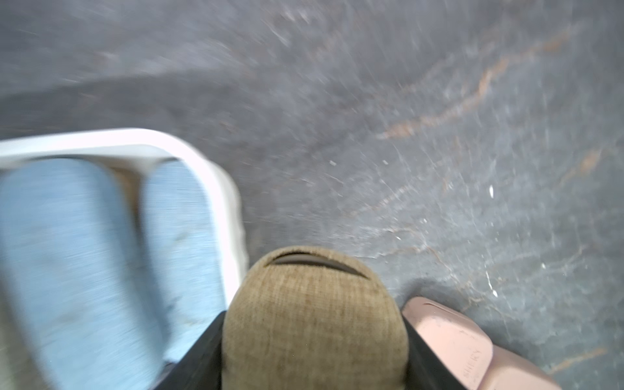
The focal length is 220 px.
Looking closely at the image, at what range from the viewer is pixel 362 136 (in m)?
0.195

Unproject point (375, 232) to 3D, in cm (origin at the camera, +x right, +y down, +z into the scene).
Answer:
(6.4, 3.3, 20.2)

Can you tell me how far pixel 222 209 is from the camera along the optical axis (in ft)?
0.439

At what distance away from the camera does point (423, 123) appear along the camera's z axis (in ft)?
0.632

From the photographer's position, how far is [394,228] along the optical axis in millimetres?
201

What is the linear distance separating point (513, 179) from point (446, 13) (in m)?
0.147

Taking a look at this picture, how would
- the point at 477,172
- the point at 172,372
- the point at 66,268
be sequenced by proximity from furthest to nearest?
1. the point at 477,172
2. the point at 66,268
3. the point at 172,372

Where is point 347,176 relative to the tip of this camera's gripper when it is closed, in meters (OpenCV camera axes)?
(0.036, -0.066, 0.103)

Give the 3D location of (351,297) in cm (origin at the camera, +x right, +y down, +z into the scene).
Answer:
(1.4, 3.0, 6.8)

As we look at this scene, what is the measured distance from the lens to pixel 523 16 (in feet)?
0.603

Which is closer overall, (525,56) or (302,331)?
(302,331)

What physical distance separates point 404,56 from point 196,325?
26.9 cm

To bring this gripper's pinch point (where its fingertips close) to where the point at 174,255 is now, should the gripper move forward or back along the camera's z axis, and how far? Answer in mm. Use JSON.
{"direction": "forward", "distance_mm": 73}

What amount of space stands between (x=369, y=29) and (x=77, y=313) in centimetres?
28.8

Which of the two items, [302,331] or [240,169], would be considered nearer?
[302,331]

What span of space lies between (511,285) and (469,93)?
16.9 cm

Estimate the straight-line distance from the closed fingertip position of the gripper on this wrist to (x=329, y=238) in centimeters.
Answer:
11.1

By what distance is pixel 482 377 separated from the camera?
0.180m

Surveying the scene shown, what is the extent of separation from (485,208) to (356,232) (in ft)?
0.389

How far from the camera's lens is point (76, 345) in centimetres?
13.9

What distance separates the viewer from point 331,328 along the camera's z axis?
0.065 meters

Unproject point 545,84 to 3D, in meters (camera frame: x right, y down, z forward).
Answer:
(0.206, -0.089, 0.188)

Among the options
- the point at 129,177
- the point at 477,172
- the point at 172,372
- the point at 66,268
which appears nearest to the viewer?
the point at 172,372

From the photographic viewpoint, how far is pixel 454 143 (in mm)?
193

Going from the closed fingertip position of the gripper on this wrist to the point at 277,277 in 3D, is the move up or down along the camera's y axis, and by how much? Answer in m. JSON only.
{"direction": "up", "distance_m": 0.025}

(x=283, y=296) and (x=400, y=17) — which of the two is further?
(x=400, y=17)

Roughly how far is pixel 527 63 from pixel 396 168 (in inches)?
5.36
